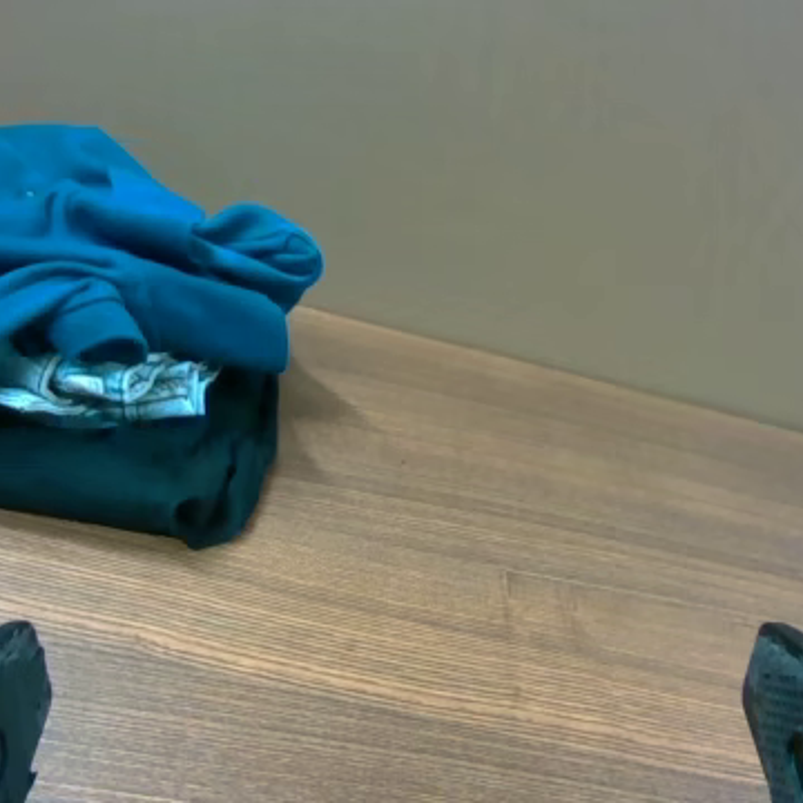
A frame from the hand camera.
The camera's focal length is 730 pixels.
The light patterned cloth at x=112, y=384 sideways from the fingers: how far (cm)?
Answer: 13.2 centimetres left
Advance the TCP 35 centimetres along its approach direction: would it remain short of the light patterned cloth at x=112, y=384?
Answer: no
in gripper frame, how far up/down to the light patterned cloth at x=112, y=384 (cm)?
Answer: 6.6 centimetres down
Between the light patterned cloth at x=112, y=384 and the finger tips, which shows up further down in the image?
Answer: the finger tips
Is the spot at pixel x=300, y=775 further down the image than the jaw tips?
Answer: yes
